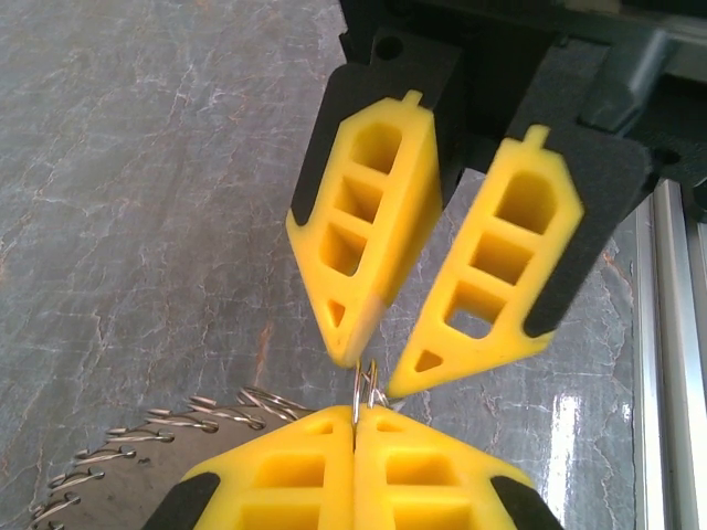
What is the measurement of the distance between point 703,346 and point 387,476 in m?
0.255

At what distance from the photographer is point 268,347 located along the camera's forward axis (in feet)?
0.761

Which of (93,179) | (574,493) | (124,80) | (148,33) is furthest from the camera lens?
(148,33)

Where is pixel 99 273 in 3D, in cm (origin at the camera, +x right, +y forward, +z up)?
(-14.8, 25.7, -0.4)

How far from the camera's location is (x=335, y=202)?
0.100m

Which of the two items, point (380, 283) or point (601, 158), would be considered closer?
point (601, 158)

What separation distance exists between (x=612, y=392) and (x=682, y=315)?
7.5cm

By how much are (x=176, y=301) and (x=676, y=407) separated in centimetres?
27.2

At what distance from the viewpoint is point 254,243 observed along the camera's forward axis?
0.273 meters

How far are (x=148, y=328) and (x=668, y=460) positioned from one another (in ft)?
0.884

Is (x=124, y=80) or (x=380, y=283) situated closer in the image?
(x=380, y=283)

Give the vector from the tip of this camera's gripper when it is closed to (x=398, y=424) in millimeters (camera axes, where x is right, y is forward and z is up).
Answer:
(8, -13, 5)

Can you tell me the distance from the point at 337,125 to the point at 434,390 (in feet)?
0.527

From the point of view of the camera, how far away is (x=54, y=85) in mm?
370

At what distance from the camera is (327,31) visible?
1.427ft

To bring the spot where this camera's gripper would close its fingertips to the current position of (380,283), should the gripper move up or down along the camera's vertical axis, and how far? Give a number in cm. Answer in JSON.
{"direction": "up", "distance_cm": 3.1}

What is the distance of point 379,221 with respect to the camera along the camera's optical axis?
0.096 meters

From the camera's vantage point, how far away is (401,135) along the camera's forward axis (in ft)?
0.306

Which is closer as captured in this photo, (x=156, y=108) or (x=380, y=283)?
(x=380, y=283)

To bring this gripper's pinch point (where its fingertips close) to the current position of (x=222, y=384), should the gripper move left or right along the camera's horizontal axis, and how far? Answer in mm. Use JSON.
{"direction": "left", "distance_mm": 65}

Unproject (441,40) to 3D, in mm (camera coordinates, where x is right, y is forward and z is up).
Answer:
(21, 99, 52)

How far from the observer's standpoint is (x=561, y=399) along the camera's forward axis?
218 mm

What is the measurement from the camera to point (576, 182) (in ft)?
0.264

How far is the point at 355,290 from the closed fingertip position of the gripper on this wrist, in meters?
0.030

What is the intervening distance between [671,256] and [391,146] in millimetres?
266

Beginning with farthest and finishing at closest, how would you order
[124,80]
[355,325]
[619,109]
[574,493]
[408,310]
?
[124,80]
[408,310]
[574,493]
[355,325]
[619,109]

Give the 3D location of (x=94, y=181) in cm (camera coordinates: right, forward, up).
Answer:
(-17.8, 30.2, 5.9)
